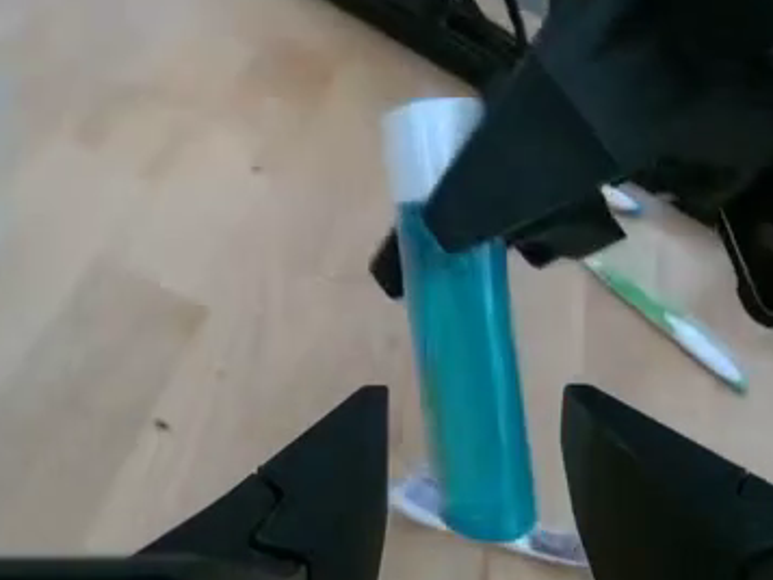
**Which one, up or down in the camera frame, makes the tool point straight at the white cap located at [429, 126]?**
Up

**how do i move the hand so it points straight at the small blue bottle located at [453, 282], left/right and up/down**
Left by 0.1 cm; up by 1.0 cm

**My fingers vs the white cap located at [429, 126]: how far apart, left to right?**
Left by 0.6 cm

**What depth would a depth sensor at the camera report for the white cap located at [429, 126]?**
Approx. 13.8 cm

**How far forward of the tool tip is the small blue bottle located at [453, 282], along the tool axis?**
Approx. 3.1 cm

